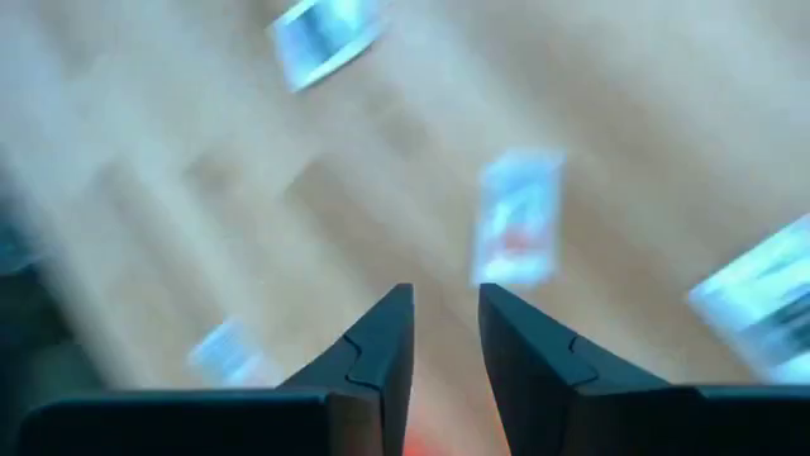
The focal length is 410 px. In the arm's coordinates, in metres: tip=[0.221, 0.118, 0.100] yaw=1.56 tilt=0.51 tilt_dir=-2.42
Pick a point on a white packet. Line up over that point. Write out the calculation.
White packet: at (522, 179)
Where the gripper would land: (507, 267)
Error right in the image ≈ 0.008 m
Error up in the image ≈ 0.046 m
Image right, in the arm's axes = (cos(yaw), sin(yaw)) = (cos(1.56), sin(1.56)) = (0.011, 1.000)
Image up, in the arm's axes = (-sin(yaw), cos(yaw)) = (-1.000, 0.011)
Move = error right × image right + error up × image up = 0.008 × (0.011, 1.000) + 0.046 × (-1.000, 0.011) = (-0.046, 0.009) m
Target = tip + move = (0.221, 0.118) + (-0.046, 0.009) = (0.175, 0.127) m
Distance to move = √((-0.046)² + 0.009²) = 0.047 m
Lined up to begin with (within 0.02 m)? 0.047 ≥ 0.02, so no
